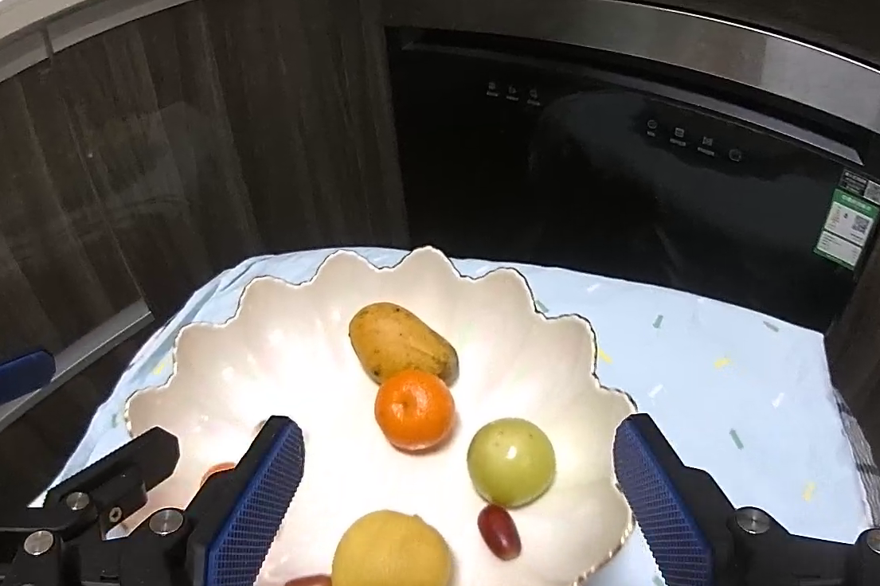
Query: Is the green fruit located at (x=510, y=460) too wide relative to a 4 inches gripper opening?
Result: No
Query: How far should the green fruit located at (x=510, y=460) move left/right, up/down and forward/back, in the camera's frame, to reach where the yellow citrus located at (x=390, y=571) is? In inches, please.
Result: Left: 2.2 inches / down: 1.3 inches / back: 2.1 inches
